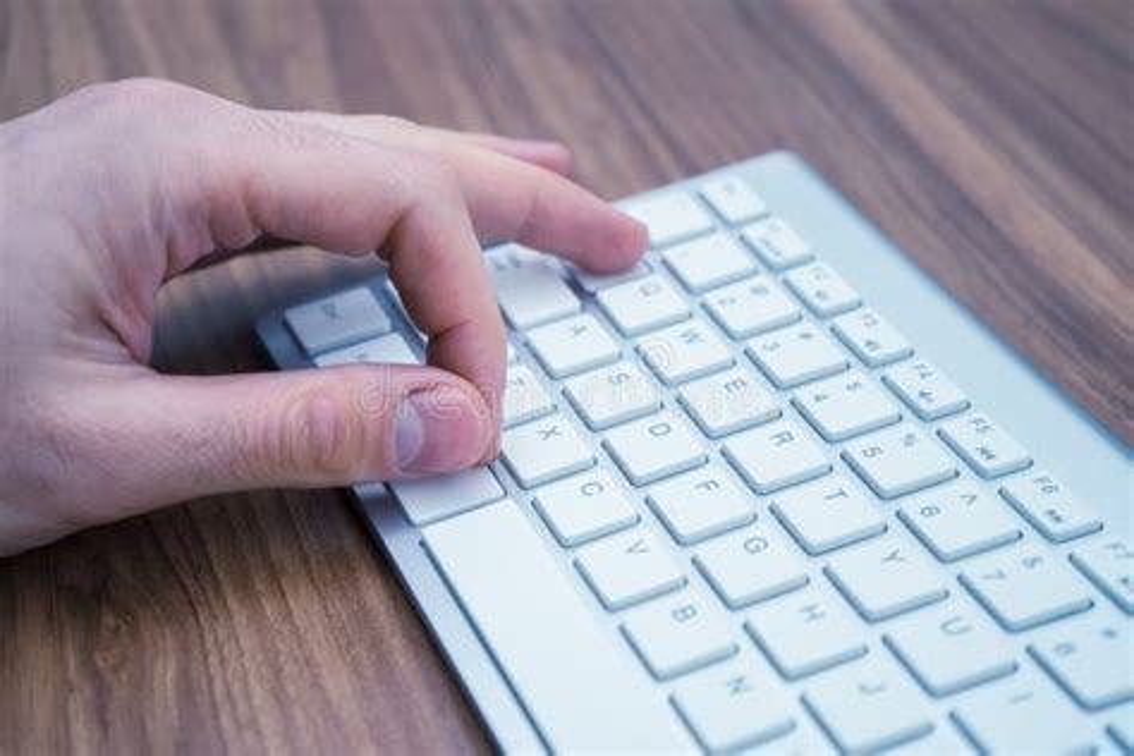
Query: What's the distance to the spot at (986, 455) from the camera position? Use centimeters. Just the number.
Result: 36.7
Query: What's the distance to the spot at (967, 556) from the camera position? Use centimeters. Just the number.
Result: 35.0
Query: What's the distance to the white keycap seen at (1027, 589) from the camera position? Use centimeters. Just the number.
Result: 34.2
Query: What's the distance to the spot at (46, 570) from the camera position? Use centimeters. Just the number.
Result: 37.1
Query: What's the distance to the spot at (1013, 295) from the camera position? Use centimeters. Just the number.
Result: 42.2
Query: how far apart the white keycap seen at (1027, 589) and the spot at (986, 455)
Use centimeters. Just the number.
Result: 3.2
